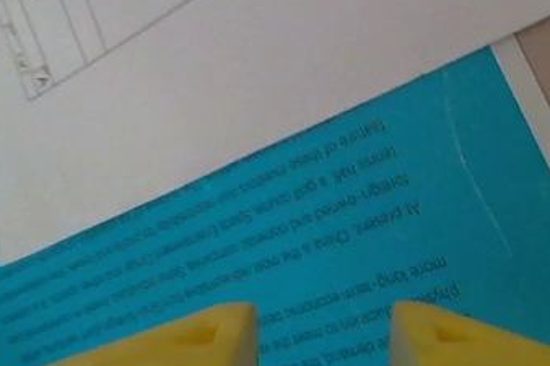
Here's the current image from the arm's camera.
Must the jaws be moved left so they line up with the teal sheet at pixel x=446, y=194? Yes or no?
no
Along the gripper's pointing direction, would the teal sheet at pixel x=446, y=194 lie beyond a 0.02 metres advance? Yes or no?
yes
